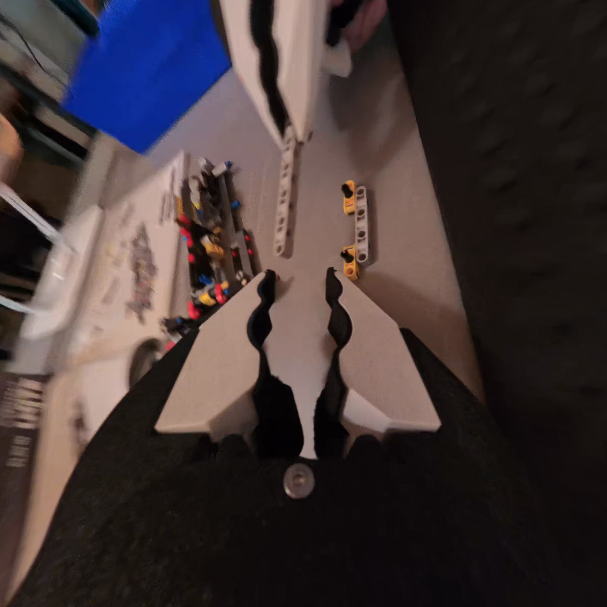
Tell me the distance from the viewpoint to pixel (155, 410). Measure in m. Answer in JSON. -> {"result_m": 0.066}
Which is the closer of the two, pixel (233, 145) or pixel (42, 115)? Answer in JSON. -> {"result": "pixel (233, 145)"}
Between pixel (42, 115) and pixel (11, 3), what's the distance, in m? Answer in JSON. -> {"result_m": 1.617}
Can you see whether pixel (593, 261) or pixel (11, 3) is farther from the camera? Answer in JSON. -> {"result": "pixel (11, 3)"}
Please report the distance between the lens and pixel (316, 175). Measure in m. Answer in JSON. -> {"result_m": 0.204}
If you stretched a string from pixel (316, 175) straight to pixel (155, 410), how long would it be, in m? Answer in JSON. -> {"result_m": 0.196}
